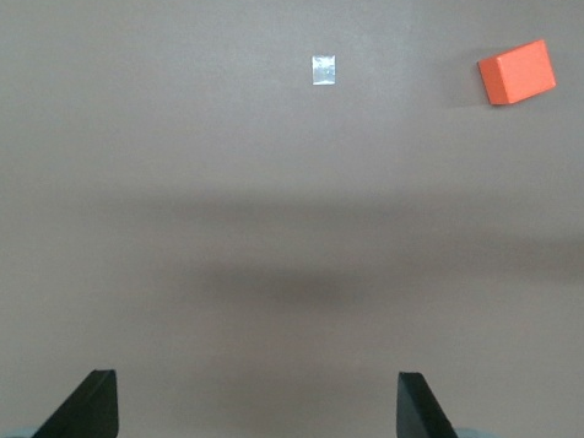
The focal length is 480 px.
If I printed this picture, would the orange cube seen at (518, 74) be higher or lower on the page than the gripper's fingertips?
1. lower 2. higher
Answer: 2
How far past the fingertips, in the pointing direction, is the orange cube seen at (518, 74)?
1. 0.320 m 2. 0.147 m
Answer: 1
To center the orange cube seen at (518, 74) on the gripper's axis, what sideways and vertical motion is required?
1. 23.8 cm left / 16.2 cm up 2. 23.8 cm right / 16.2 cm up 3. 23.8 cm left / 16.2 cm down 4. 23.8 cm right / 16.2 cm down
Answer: 2
